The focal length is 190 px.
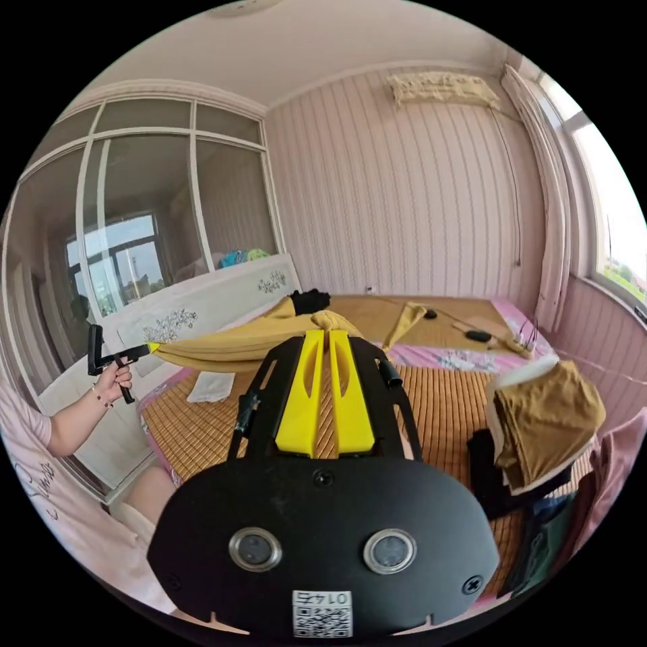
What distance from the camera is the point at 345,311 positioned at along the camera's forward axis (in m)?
1.45

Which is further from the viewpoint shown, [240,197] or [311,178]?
[240,197]

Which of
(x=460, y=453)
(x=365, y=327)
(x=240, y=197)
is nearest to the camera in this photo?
(x=460, y=453)

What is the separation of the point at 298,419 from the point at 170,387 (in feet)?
3.97

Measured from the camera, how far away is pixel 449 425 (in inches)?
18.09

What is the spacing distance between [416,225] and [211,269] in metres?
1.64

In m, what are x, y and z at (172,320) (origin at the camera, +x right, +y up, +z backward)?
(-0.965, 0.070, -0.958)

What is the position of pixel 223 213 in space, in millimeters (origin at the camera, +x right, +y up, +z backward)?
(-1307, 1498, -1937)

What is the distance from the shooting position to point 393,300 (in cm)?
150.0

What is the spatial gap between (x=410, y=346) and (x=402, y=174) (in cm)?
135.0

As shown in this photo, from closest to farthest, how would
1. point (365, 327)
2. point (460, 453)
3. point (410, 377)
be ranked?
point (460, 453) → point (410, 377) → point (365, 327)

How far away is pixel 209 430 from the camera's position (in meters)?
0.57

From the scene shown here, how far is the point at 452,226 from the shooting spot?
1146 mm

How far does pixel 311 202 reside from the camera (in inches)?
61.04

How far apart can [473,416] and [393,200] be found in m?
1.56

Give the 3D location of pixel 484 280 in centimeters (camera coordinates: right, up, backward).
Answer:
(131.5, 41.9, -119.7)

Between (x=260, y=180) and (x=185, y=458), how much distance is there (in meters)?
2.34

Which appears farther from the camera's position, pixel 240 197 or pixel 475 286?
pixel 240 197

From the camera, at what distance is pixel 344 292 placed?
1.88 metres

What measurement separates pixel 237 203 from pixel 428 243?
2.11m

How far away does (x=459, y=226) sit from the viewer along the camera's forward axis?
111.7cm

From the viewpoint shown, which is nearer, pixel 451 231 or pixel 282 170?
pixel 451 231

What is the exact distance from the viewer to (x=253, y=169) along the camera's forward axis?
1520 millimetres
